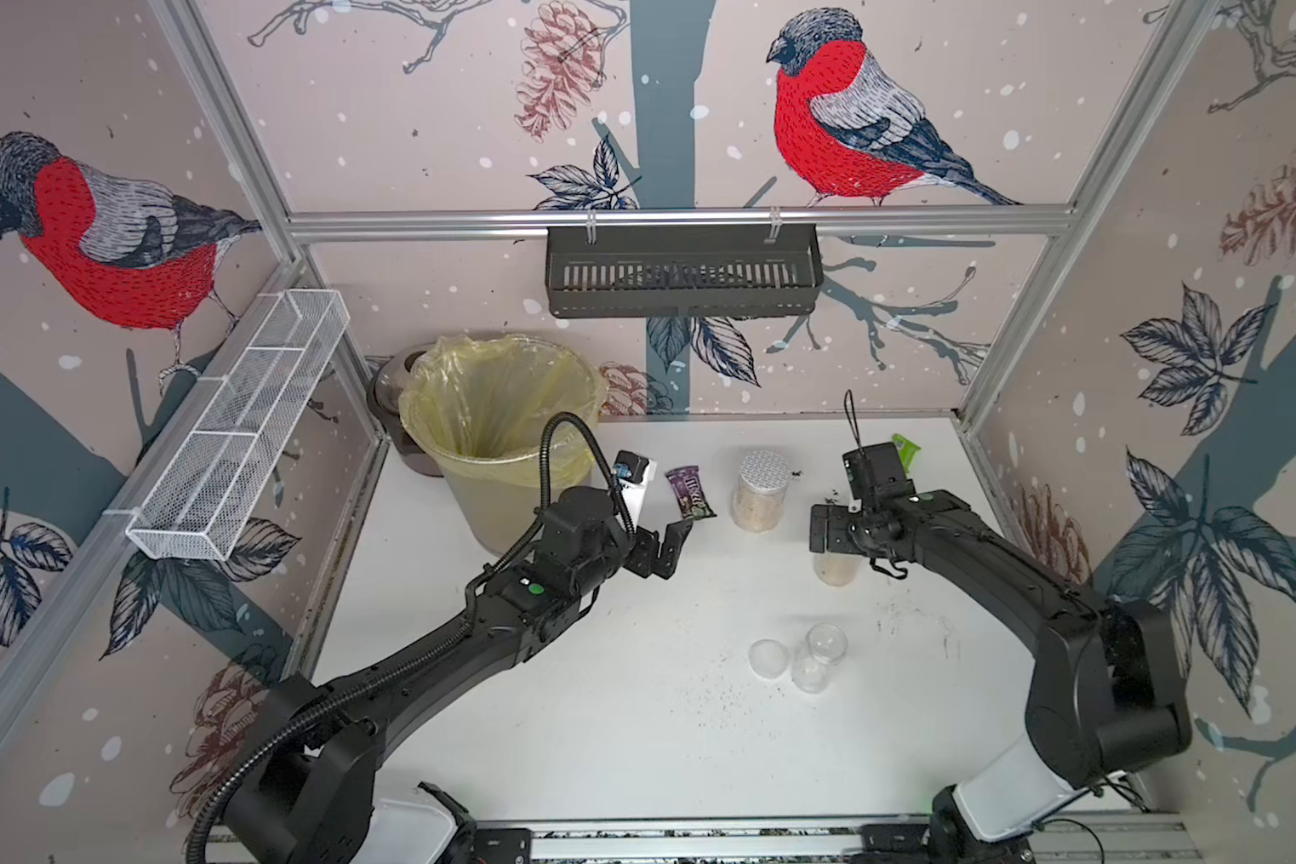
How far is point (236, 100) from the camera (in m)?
0.818
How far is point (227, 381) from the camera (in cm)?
78.7
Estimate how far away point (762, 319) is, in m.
1.131
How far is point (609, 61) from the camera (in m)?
0.819
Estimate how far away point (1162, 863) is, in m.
0.761
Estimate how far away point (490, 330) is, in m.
1.132
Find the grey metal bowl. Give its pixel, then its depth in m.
(384, 391), 1.053 m
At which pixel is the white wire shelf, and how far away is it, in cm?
(287, 338), 92.1 cm
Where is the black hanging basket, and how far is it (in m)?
(619, 276), 1.084 m
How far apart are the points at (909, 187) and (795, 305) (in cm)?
24.8
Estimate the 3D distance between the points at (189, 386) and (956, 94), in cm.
107.4
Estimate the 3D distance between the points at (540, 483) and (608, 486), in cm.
10.1
